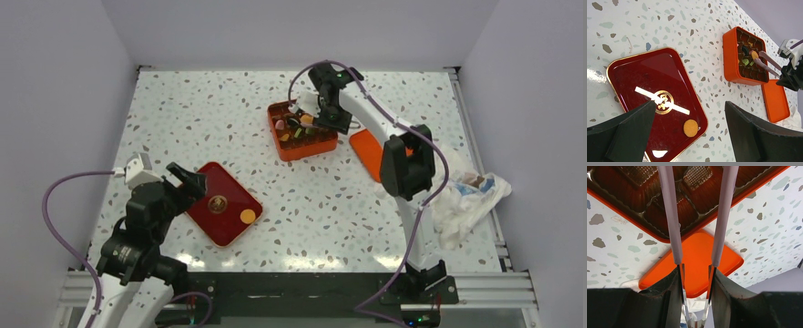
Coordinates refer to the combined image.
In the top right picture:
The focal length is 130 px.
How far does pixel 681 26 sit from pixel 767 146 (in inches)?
15.19

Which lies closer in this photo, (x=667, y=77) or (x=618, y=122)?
(x=618, y=122)

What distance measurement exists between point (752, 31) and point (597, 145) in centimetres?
68.1

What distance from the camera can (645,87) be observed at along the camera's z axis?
29.6 centimetres

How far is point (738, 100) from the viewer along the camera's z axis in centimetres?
46.8

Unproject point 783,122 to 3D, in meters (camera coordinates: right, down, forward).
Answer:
(0.394, 0.184, 0.594)

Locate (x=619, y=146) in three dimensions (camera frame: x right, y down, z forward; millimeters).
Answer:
(-47, 39, 78)

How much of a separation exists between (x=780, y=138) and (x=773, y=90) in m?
0.65

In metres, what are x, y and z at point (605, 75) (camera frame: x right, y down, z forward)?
(-0.182, -0.013, 0.257)

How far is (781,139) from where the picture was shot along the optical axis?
0.05 m

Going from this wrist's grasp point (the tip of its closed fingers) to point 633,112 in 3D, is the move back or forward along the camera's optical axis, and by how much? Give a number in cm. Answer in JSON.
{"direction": "back", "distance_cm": 4.4}

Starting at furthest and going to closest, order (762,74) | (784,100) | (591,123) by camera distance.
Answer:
1. (784,100)
2. (762,74)
3. (591,123)

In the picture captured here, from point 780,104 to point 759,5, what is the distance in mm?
475

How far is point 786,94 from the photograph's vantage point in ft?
2.28

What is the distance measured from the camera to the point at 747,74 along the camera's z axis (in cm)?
46.3

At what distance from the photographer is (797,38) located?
2.304ft

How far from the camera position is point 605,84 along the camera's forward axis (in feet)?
0.84

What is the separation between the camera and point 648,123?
0.410 feet

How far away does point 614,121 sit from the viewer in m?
0.09

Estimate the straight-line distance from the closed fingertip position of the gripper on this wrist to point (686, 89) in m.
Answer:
0.21

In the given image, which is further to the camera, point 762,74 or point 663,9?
point 762,74

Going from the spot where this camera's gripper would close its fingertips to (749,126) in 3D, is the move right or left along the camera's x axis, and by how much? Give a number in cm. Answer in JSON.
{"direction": "right", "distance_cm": 4.0}

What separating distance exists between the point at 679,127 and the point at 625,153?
0.25 meters

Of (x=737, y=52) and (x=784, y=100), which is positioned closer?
(x=737, y=52)

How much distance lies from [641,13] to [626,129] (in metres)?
0.32

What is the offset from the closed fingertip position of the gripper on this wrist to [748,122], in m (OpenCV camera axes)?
(0.041, 0.002, -0.064)

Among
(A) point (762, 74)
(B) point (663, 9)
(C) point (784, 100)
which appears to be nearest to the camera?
(B) point (663, 9)
